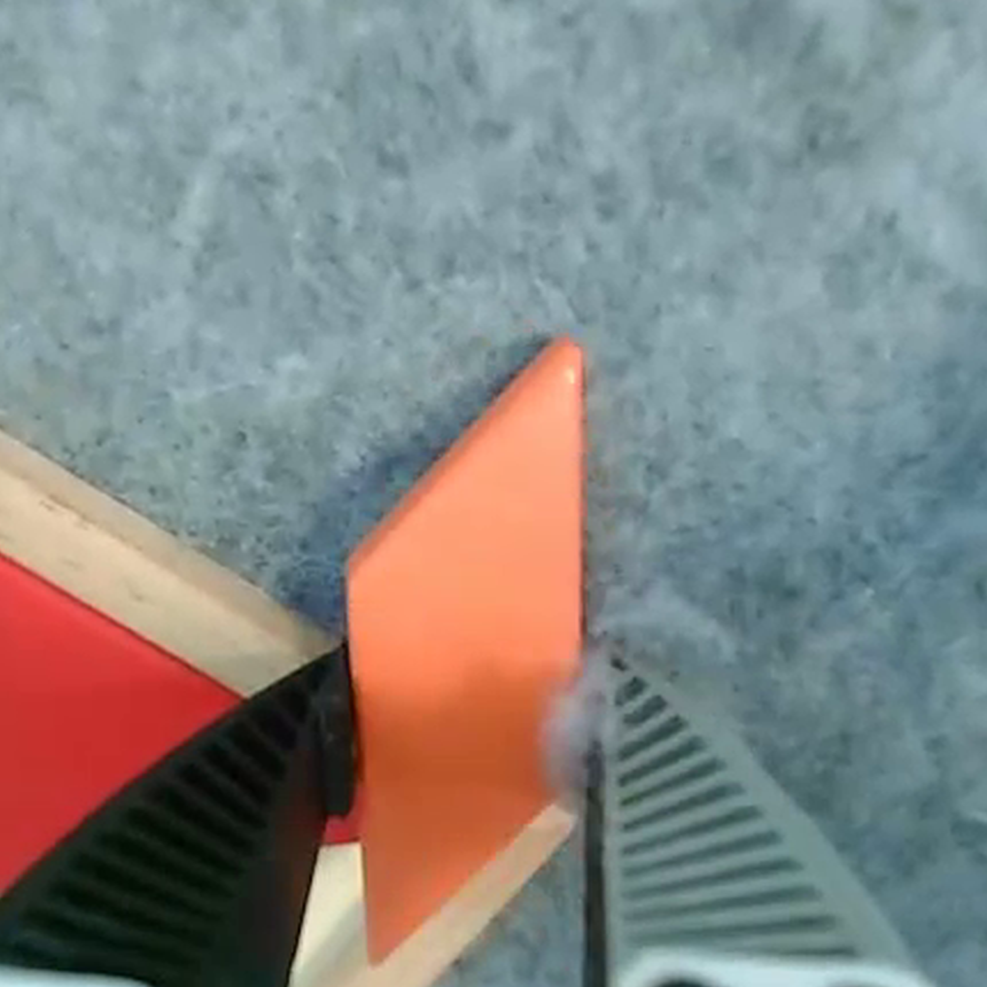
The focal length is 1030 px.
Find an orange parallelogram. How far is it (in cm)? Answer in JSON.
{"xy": [464, 611], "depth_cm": 11.2}
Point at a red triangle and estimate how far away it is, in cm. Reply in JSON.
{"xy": [5, 703], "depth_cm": 12.2}
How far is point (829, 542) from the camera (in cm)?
11.8
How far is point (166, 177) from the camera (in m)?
0.106
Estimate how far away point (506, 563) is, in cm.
11.0
